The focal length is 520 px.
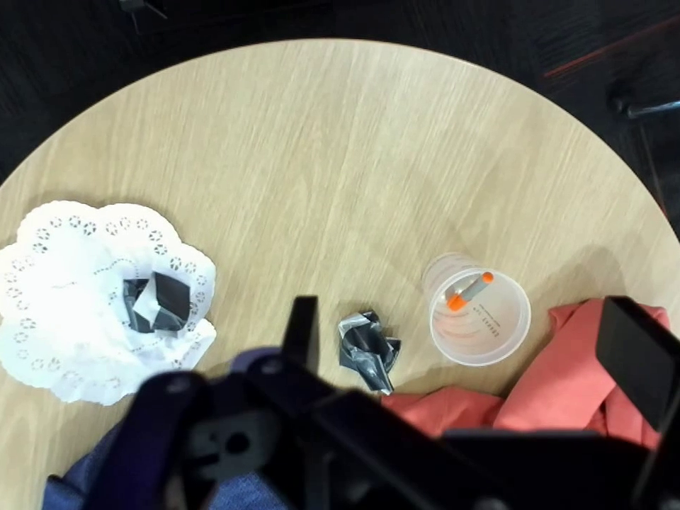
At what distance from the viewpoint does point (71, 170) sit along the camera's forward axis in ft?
1.723

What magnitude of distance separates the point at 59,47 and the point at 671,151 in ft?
4.955

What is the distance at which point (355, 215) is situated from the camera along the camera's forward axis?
0.544m

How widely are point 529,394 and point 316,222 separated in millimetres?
290

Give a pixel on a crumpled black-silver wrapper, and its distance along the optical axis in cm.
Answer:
(367, 348), 54.3 cm

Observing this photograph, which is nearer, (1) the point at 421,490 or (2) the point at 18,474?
(1) the point at 421,490

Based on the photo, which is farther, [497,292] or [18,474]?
[18,474]

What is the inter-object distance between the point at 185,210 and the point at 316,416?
47.8 centimetres

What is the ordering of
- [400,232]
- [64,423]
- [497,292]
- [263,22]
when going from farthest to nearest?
1. [263,22]
2. [64,423]
3. [400,232]
4. [497,292]

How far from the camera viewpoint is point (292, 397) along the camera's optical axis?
10.5 cm

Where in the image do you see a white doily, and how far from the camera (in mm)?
[65,297], 547 mm

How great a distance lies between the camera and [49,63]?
1210 mm

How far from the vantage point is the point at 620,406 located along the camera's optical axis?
54.5 cm

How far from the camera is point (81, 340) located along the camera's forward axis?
55.8 centimetres

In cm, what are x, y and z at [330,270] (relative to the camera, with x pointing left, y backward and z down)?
(1.0, -55.8, 1.7)

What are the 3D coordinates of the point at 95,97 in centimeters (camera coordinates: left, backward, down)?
(56.5, -123.1, -36.6)

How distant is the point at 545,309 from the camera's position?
583 millimetres

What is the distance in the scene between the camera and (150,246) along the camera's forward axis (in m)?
0.543

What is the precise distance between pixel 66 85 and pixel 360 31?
686 mm
